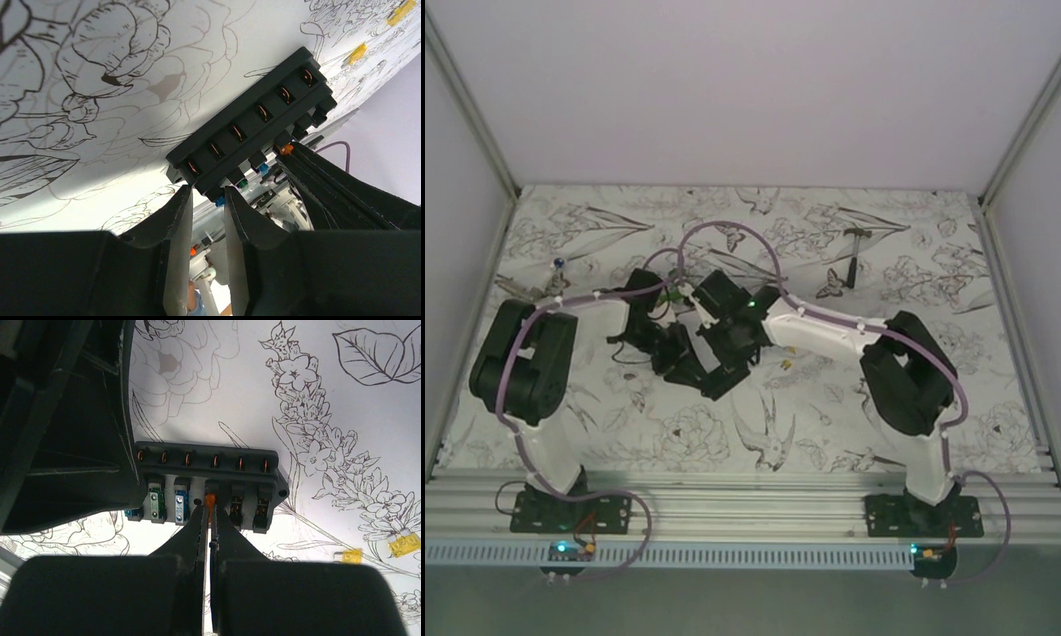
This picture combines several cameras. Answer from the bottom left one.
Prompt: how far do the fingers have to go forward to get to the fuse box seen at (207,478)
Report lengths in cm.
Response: Approximately 1.4 cm.

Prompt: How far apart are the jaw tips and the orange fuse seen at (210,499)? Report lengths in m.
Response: Approximately 0.008 m.

